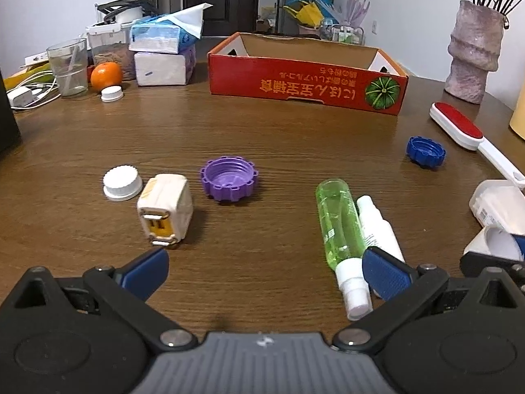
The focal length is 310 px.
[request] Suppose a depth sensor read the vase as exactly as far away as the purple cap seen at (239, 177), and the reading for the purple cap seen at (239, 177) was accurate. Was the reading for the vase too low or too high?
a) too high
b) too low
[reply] b
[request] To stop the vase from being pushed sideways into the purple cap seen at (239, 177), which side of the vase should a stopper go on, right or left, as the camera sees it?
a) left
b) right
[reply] a
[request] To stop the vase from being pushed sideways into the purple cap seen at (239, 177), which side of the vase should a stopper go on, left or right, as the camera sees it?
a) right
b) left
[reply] b
